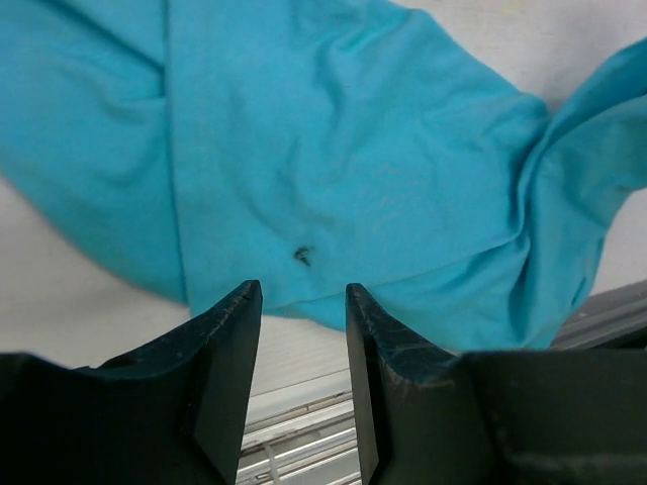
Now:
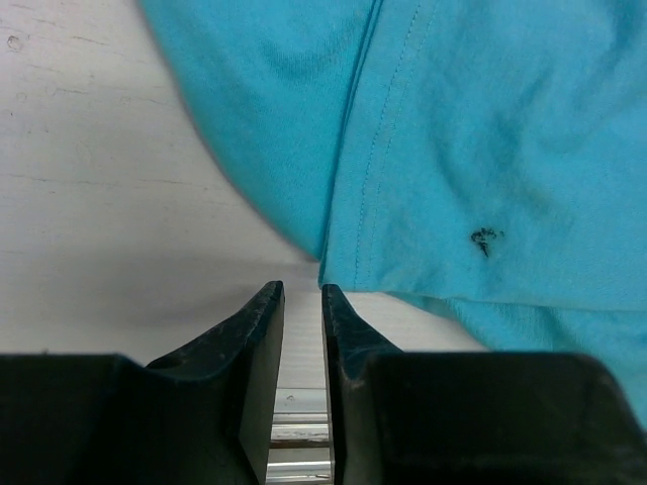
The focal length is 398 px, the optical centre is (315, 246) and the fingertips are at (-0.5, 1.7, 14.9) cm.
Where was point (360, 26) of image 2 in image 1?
[162, 141]
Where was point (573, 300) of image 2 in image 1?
[380, 278]
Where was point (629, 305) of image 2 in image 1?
[420, 269]
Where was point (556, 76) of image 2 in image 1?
[303, 138]
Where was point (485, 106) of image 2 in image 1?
[267, 168]
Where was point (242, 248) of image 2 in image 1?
[127, 312]
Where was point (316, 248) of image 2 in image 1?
[181, 296]
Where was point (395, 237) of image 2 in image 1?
[238, 272]
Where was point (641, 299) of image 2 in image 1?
[427, 262]
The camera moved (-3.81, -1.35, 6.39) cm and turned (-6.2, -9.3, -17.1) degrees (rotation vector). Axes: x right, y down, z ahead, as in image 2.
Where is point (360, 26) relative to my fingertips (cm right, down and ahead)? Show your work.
Same point in image 1: (162, 141)
Lens distortion: small
Without the rotation = (162, 141) rotated by (6.2, 9.3, 17.1) degrees = (270, 68)
Parallax in x = 270 − 360 = -90 px
Pixels from centre = 270 − 315 = -45 px
Depth = (focal length × move right − pixels from centre × move ahead) ÷ parallax = (398 × (-3.81) − (-45) × 6.39) ÷ (-90) = (-1516.38 − (-287.55)) ÷ (-90) = -1228.83 ÷ (-90) = 13.7 cm
Right of the camera = (x − centre x) × depth ÷ focal length = (360 − 315) × 13.7 ÷ 398 = 1.5 cm
Down from the camera = (y − centre y) × depth ÷ focal length = (26 − 246) × 13.7 ÷ 398 = -7.6 cm
From the fingertips = (right, down, depth) − fingertips = (1.5, -7.6, 13.7) − (-0.5, 1.7, 14.9) = (2.0, -9.3, -1.2) cm
Between the fingers? no
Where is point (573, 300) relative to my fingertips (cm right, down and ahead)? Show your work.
Same point in image 1: (380, 278)
Lens distortion: small
Without the rotation = (380, 278) rotated by (6.2, 9.3, 17.1) degrees = (441, 264)
Parallax in x = 441 − 573 = -132 px
Pixels from centre = 441 − 315 = 126 px
Depth = (focal length × move right − pixels from centre × move ahead) ÷ parallax = (398 × (-3.81) − 126 × 6.39) ÷ (-132) = (-1516.38 − 805.14) ÷ (-132) = -2321.52 ÷ (-132) = 17.6 cm
Right of the camera = (x − centre x) × depth ÷ focal length = (573 − 315) × 17.6 ÷ 398 = 11.4 cm
Down from the camera = (y − centre y) × depth ÷ focal length = (300 − 246) × 17.6 ÷ 398 = 2.4 cm
From the fingertips = (right, down, depth) − fingertips = (11.4, 2.4, 17.6) − (-0.5, 1.7, 14.9) = (11.9, 0.7, 2.7) cm
Between the fingers? no
